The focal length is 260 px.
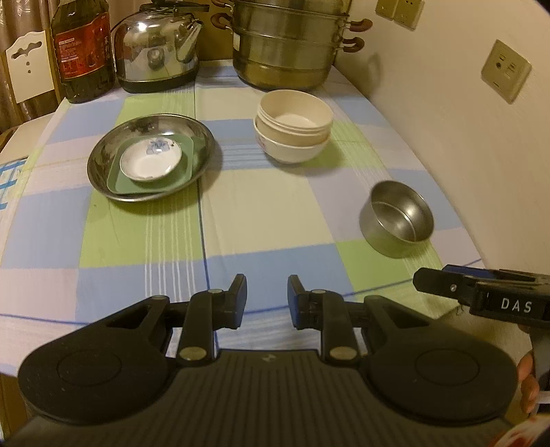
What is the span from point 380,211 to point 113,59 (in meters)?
0.720

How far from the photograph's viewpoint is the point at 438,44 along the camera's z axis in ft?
1.164

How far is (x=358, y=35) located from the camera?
1.980 ft

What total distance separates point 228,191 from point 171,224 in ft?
0.317

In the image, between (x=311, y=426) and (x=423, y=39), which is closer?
(x=311, y=426)

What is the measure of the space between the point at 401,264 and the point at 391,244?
4.6 cm

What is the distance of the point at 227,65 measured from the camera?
64.9 cm

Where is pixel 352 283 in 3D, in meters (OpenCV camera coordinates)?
(0.107, 0.084, 0.307)

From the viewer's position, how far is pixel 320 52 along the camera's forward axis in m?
0.483

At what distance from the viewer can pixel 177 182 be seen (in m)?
0.369

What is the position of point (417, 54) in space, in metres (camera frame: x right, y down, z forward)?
(0.339, -0.374, 0.423)

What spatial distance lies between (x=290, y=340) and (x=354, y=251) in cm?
15.1

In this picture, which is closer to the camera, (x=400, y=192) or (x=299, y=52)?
(x=400, y=192)

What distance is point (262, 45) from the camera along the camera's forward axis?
467 mm

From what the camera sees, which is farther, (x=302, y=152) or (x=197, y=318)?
(x=302, y=152)

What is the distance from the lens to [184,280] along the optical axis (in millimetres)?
287

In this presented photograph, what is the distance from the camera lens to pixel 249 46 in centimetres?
48.3

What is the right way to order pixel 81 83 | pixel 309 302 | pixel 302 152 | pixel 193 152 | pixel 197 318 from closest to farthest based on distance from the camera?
pixel 197 318 → pixel 309 302 → pixel 302 152 → pixel 193 152 → pixel 81 83

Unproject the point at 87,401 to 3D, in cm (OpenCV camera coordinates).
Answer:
(-4.0, 4.0, 3.4)

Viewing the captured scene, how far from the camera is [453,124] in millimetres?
390

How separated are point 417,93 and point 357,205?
0.340 meters

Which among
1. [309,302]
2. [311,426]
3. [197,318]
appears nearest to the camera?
[311,426]

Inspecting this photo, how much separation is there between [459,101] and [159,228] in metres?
0.573
